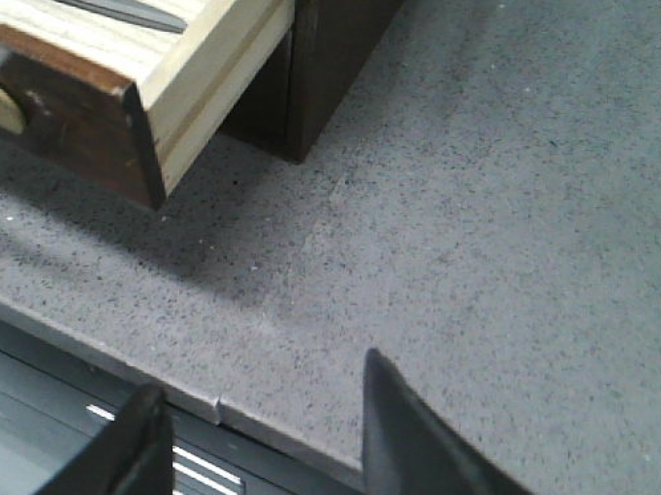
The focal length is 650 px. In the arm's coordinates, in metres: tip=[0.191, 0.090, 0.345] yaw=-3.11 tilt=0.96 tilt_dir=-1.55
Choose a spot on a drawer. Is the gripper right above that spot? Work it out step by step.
Drawer: at (224, 72)
Going straight down, the gripper lands: below the image
Offset right in the image ≈ -0.017 m
Offset up in the image ≈ 0.193 m
Image right, in the arm's axes = (cos(yaw), sin(yaw)) = (cos(-3.11), sin(-3.11)) = (-1.000, -0.032)
Image up, in the arm's axes = (-sin(yaw), cos(yaw)) = (0.032, -1.000)
Move = offset right * image right + offset up * image up = -0.017 * (-1.000, -0.032) + 0.193 * (0.032, -1.000) = (0.023, -0.192) m
New position = tip + move = (0.191, 0.090) + (0.023, -0.192) = (0.214, -0.102) m
Length of the move = sqrt(0.023^2 + (-0.192)^2) = 0.193 m
Lined up (within 0.02 m)? 0.193 >= 0.02, so no
